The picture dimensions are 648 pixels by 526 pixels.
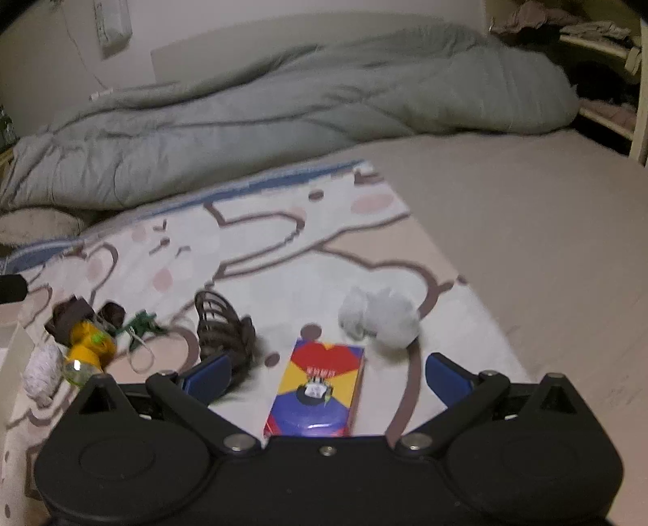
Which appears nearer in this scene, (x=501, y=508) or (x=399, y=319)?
(x=501, y=508)

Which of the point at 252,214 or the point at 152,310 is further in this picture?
the point at 252,214

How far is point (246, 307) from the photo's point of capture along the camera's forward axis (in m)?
0.317

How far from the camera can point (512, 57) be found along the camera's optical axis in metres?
0.651

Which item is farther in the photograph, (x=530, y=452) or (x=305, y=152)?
(x=305, y=152)

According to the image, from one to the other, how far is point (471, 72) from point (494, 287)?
0.730 metres

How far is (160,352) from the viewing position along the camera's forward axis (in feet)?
0.919

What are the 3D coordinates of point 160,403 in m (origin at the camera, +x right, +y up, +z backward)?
(-0.048, -0.035, -0.071)

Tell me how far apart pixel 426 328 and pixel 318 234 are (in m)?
0.201

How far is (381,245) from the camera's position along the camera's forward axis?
35.7 centimetres

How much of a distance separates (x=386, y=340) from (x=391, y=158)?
0.460 m

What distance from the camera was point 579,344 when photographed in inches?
8.82

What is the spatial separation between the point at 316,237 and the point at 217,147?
14.88 inches

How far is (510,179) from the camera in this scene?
0.480 meters

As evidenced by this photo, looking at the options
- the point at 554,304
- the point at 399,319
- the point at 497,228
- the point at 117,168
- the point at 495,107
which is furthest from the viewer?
the point at 495,107

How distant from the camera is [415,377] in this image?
9.01 inches

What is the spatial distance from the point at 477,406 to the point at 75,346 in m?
0.370

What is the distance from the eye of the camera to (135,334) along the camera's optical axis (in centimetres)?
29.4

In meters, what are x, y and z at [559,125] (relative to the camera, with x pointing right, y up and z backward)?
(0.732, 0.500, -0.658)

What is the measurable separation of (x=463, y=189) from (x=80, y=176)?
0.834 meters

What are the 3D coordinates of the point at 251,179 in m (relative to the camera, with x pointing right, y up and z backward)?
(-0.159, 0.206, -0.570)

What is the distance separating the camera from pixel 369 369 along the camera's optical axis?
0.242m

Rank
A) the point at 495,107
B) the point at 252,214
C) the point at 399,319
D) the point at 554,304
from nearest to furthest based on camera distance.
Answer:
the point at 399,319 < the point at 554,304 < the point at 252,214 < the point at 495,107
